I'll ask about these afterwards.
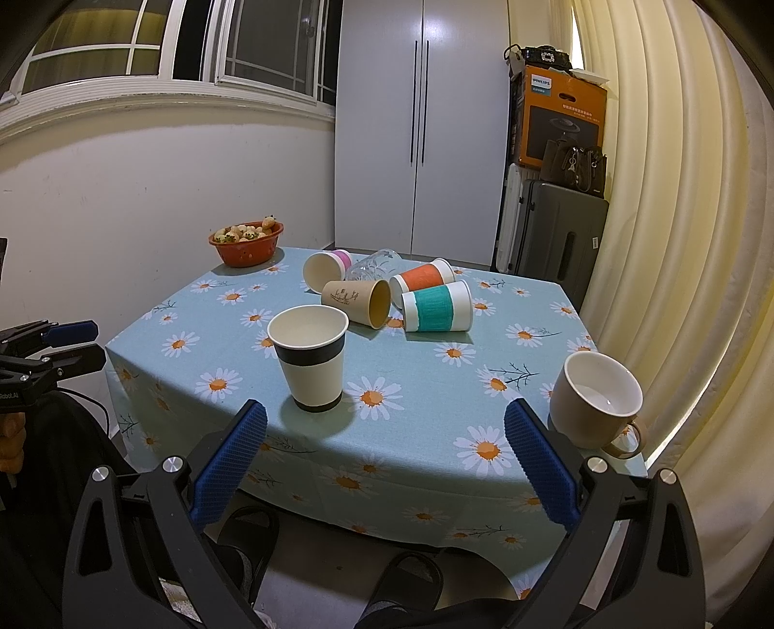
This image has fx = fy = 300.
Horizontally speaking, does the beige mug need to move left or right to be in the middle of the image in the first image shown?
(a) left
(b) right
a
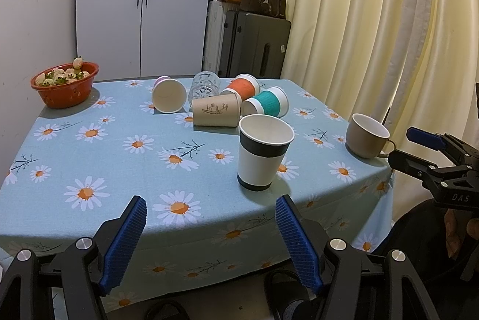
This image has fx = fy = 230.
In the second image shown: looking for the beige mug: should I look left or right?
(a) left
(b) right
b
